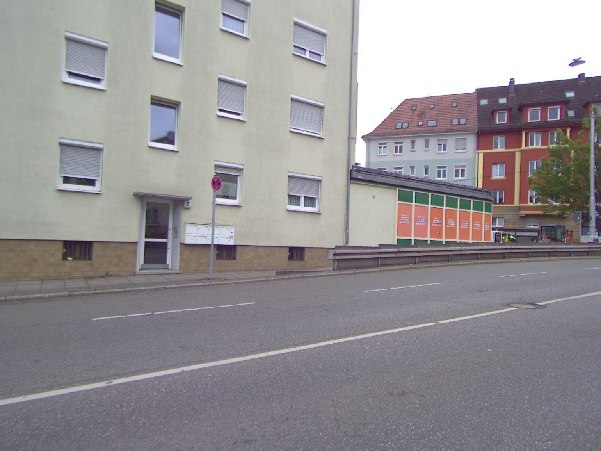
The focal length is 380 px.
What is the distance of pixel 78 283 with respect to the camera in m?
9.47

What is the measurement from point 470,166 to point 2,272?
50081 millimetres

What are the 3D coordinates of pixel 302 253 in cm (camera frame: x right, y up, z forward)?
(6, -105, 1515)

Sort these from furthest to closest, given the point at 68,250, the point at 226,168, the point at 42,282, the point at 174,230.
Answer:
1. the point at 226,168
2. the point at 174,230
3. the point at 68,250
4. the point at 42,282

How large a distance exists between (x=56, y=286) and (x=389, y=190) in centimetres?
1362

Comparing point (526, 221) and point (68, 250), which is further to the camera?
point (526, 221)

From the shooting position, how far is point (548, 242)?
2162cm

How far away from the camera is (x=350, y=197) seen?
16.5 meters

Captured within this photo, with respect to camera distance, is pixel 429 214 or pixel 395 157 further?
pixel 395 157

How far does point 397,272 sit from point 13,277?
439 inches

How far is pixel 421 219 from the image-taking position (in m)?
19.0

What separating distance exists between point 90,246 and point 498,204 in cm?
4849

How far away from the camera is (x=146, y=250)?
45.3 ft

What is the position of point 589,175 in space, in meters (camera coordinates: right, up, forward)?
(19.47, 3.26, 26.44)

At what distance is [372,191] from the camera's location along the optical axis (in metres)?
17.3

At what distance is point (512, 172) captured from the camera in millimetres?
48003

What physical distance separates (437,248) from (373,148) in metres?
39.2

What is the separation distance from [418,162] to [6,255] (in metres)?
48.8

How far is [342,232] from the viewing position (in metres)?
16.2

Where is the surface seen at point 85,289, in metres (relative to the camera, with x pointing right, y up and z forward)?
(-5.06, -1.44, 8.91)

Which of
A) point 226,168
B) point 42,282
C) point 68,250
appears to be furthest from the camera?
point 226,168

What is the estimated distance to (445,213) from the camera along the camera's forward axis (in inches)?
791

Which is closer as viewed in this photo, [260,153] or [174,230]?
[174,230]
